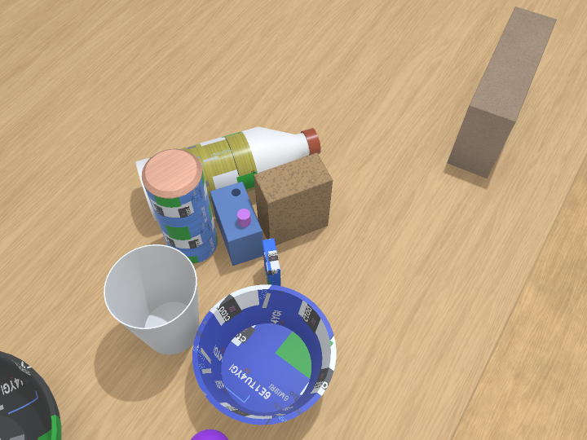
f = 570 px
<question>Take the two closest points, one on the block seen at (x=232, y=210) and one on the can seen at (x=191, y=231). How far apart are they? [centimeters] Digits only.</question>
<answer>0.5</answer>
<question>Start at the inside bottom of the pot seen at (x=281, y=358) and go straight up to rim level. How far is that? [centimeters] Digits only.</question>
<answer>4.7</answer>
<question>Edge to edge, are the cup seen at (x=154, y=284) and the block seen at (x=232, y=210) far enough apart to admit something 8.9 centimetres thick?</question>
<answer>No.</answer>
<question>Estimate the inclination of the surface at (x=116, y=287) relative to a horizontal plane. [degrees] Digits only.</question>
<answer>84</answer>
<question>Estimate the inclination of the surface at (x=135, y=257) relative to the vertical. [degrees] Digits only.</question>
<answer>6</answer>
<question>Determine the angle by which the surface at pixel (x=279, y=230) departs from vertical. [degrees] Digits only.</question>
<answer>0</answer>
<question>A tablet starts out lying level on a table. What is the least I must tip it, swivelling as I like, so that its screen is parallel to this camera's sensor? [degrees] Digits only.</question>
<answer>31</answer>
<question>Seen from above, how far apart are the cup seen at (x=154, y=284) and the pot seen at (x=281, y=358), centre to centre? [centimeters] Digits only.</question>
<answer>10.2</answer>
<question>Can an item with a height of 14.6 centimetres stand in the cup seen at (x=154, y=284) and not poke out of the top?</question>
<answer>No.</answer>
